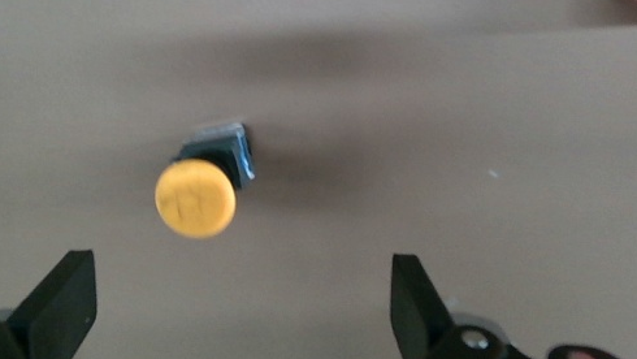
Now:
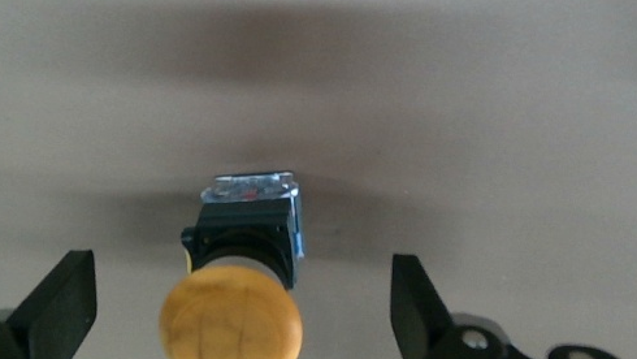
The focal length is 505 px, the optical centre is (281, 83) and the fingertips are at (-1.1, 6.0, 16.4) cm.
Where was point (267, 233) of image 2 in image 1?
[220, 154]
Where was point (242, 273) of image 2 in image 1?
[200, 165]
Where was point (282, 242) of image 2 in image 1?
[230, 159]
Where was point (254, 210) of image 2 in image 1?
[213, 142]
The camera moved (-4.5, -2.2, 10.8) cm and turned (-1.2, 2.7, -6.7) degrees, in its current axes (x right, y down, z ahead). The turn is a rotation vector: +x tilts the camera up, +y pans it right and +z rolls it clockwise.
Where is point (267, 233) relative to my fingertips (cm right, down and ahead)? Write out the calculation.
Same point in image 1: (220, 154)
Lens distortion: small
Without the rotation = (220, 154) rotated by (1.2, -2.7, 6.7) degrees = (189, 135)
Shift in y = 135 − 233 = -98 px
Pixels from centre = 135 − 83 = 52 px
Depth = (focal length × move down − pixels from centre × move ahead) / shift = (505 × (-2.2) − 52 × 10.8) / (-98) = (-1111 − 561.6) / (-98) = -1672.6 / (-98) = 17.1 cm
Right of the camera = (x − centre x) × depth / focal length = (267 − 281) × 17.1 / 505 = -0.5 cm
Down from the camera = (y − centre y) × depth / focal length = (233 − 83) × 17.1 / 505 = 5.1 cm
From the fingertips = (right, down, depth) − fingertips = (-0.5, 5.1, 17.1) − (-1.1, 6.0, 16.4) = (0.6, -0.9, 0.7) cm
Between the fingers? maybe
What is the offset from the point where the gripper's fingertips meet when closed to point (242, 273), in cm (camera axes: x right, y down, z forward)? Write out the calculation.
Same point in image 1: (200, 165)
Lens distortion: small
Without the rotation = (200, 165) rotated by (1.2, -2.7, 6.7) degrees = (167, 143)
Shift in y = 143 − 273 = -130 px
Pixels from centre = 143 − 83 = 60 px
Depth = (focal length × move down − pixels from centre × move ahead) / shift = (505 × (-2.2) − 60 × 10.8) / (-130) = (-1111 − 648) / (-130) = -1759 / (-130) = 13.5 cm
Right of the camera = (x − centre x) × depth / focal length = (242 − 281) × 13.5 / 505 = -1.0 cm
Down from the camera = (y − centre y) × depth / focal length = (273 − 83) × 13.5 / 505 = 5.1 cm
From the fingertips = (right, down, depth) − fingertips = (-1.0, 5.1, 13.5) − (-1.1, 6.0, 16.4) = (0.1, -0.9, -2.9) cm
Between the fingers? maybe
